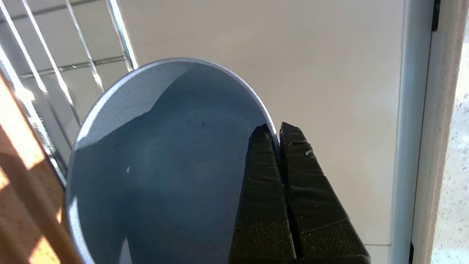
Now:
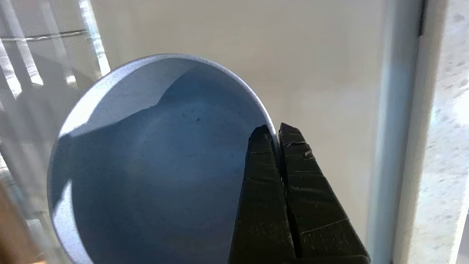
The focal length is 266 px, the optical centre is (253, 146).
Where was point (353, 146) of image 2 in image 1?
[375, 141]
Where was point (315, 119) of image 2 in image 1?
[338, 118]
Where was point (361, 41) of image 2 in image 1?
[381, 42]
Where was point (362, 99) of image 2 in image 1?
[384, 97]
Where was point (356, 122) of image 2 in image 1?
[378, 118]
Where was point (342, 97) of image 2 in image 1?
[364, 96]
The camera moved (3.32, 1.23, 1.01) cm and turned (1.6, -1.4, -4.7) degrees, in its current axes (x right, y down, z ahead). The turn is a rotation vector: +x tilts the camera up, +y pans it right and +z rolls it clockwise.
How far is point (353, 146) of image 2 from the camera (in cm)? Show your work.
Same point in image 1: (375, 141)
Lens distortion: small
Without the rotation = (375, 141) rotated by (-1.6, 1.4, 4.7) degrees = (383, 159)
Disparity in x = 383 - 353 = 30 px
Pixels from centre = 383 - 253 = 130 px
Depth = (focal length × move right - pixels from centre × move ahead) / disparity = (266 × 3.32 - 130 × 1.01) / 30 = (883.12 - 131.3) / 30 = 751.82 / 30 = 25.1 cm
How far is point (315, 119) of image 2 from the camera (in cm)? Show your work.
Same point in image 1: (338, 118)
Lens distortion: small
Without the rotation = (338, 118) rotated by (-1.6, 1.4, 4.7) degrees = (347, 133)
Disparity in x = 347 - 315 = 32 px
Pixels from centre = 347 - 253 = 94 px
Depth = (focal length × move right - pixels from centre × move ahead) / disparity = (266 × 3.32 - 94 × 1.01) / 32 = (883.12 - 94.94) / 32 = 788.18 / 32 = 24.6 cm
